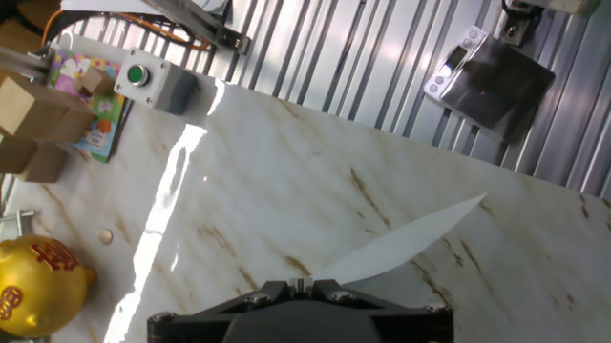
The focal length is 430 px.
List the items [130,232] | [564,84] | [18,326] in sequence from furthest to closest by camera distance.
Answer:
1. [130,232]
2. [18,326]
3. [564,84]

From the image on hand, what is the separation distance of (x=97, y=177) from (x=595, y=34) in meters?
0.741

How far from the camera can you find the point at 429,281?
56.6 centimetres

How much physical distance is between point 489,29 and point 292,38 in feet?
0.887

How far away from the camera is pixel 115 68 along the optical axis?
2.295ft

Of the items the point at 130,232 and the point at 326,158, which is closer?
the point at 326,158

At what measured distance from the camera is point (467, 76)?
1.834ft

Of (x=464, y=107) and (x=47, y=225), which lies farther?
(x=47, y=225)

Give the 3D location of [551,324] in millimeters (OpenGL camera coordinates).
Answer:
(296, -192, -528)

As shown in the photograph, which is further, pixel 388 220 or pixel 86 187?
pixel 86 187

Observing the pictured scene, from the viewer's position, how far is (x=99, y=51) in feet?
2.331

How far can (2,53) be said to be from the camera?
64.8 centimetres

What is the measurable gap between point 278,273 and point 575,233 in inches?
15.17

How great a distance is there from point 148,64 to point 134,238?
27.1cm

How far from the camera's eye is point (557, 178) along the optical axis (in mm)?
540

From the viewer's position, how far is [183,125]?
668 mm

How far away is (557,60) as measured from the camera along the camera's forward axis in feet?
1.805

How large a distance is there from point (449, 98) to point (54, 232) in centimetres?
65.0

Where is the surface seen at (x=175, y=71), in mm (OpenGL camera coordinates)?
(-189, 136, -615)

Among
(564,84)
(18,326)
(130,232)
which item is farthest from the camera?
(130,232)

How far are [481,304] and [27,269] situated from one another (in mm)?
607

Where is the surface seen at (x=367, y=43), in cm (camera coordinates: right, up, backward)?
(8.3, 17.6, -61.1)

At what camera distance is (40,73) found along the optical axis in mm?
718
